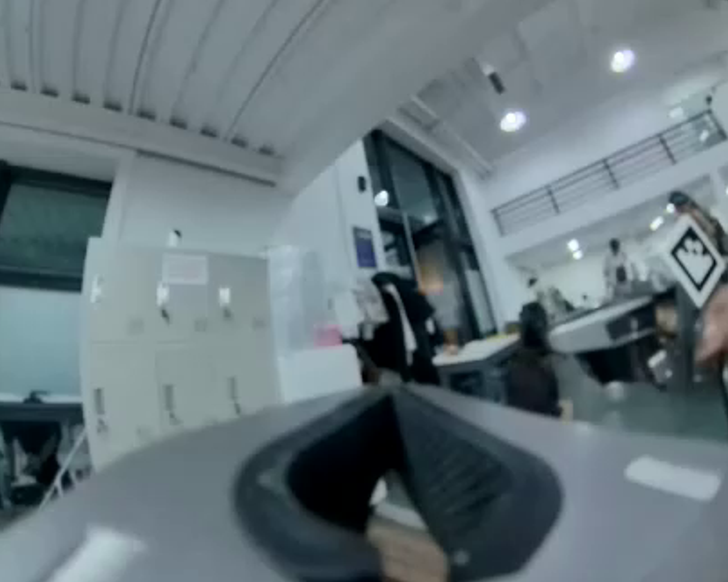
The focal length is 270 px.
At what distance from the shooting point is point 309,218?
2.38 m

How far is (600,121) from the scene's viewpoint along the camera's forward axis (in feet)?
13.43

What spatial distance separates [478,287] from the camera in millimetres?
5267

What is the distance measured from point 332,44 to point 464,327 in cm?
307.4

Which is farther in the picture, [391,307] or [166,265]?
[391,307]

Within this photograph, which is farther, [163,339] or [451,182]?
[451,182]

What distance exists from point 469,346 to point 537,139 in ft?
20.30

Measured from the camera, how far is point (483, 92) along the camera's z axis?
13.202 ft

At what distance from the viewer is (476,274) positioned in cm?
536.1

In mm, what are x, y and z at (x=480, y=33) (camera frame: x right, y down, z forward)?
(557, -1261, 913)

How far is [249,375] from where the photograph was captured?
4.256 ft

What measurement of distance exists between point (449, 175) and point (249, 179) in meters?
5.21

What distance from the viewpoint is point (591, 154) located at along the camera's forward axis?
4.42m

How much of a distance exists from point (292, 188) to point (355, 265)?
0.93 metres

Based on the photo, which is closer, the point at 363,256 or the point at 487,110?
the point at 363,256

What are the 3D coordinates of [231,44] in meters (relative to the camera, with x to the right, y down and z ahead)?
(-0.782, -1.339, 1.084)

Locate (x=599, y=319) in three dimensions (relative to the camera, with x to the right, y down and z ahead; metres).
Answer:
(0.211, 0.033, 0.198)

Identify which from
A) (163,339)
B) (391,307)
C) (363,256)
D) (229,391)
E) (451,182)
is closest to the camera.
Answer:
(163,339)

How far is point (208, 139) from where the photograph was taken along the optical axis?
171.6 cm

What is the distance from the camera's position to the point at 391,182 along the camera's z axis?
4.10m

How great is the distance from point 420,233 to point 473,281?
81.09 inches

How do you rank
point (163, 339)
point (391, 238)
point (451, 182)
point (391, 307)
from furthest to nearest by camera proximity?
1. point (451, 182)
2. point (391, 238)
3. point (391, 307)
4. point (163, 339)

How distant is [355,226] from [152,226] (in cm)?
183.3
